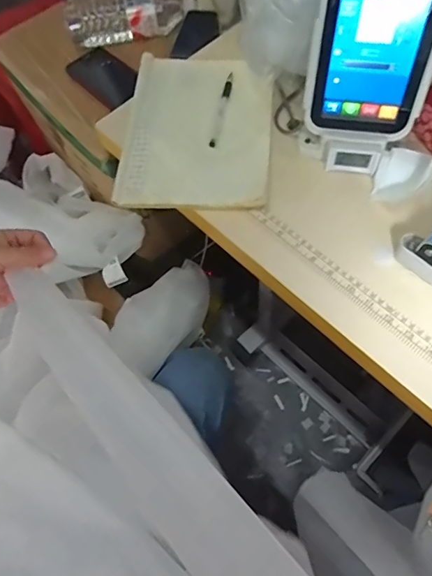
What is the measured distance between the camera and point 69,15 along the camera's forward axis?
762mm

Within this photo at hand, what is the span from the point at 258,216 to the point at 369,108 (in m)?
0.181

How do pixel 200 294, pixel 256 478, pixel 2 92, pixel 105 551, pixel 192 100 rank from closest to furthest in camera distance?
1. pixel 105 551
2. pixel 192 100
3. pixel 200 294
4. pixel 256 478
5. pixel 2 92

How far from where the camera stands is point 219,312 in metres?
1.254

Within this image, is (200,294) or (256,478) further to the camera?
(256,478)

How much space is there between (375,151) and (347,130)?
0.043 m

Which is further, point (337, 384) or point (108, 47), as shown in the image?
point (337, 384)

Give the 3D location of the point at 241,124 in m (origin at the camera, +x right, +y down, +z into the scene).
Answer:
(0.035, -0.217, 0.560)

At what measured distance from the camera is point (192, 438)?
426mm

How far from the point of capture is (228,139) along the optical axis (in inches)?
21.75

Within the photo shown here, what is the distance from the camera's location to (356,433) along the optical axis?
106.2cm

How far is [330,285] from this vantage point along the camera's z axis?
47.1 centimetres

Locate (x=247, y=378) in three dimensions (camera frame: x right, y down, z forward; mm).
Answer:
(88, 251, 1173)

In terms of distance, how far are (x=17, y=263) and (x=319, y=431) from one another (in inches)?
35.28

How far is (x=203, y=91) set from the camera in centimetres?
59.5

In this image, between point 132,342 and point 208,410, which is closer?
point 208,410

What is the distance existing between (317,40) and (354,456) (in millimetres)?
938

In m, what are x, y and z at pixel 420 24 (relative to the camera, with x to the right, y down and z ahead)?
(0.208, -0.267, 0.422)

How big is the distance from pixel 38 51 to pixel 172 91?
0.376 m

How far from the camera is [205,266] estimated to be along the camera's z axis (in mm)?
1269

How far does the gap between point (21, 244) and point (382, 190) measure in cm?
42.1

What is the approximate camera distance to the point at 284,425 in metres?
1.108

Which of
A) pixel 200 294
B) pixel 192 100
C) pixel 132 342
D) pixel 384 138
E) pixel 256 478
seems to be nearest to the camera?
pixel 384 138
